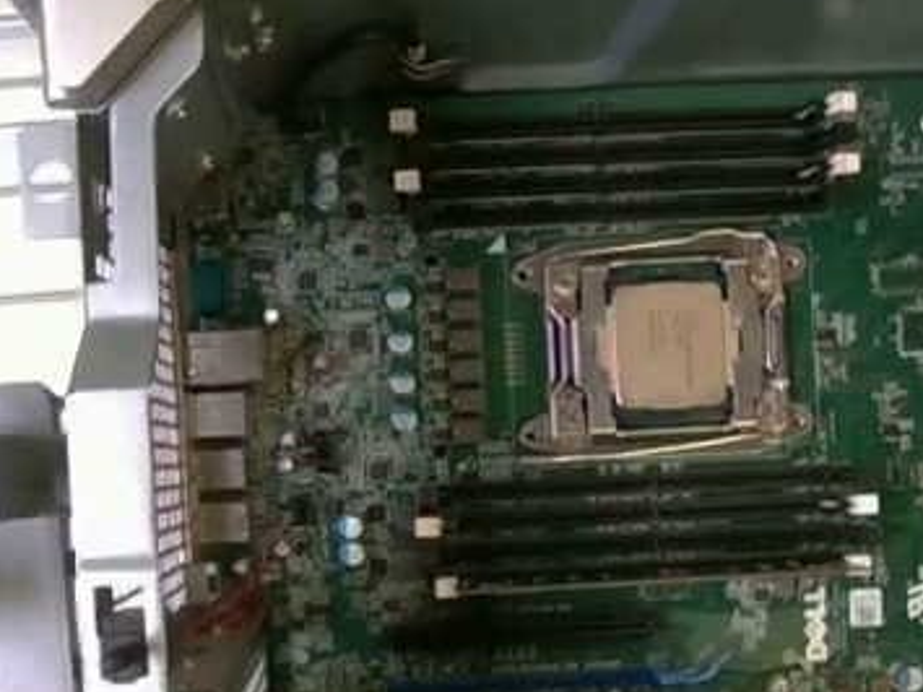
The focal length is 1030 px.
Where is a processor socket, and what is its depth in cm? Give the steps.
Location: (664, 331)
Opposite edges: (548, 350), (786, 339)
Span in pixels = sqrt((786 - 548)^2 + (350 - 339)^2) = 238 px
Actual span ≈ 8.3 cm
Depth = focal length * actual span / span in pixels = 1030 * 8.3 / 238 = 35.9 cm
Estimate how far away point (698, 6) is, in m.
0.297
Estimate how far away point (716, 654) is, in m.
0.359
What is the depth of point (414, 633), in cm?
35.6
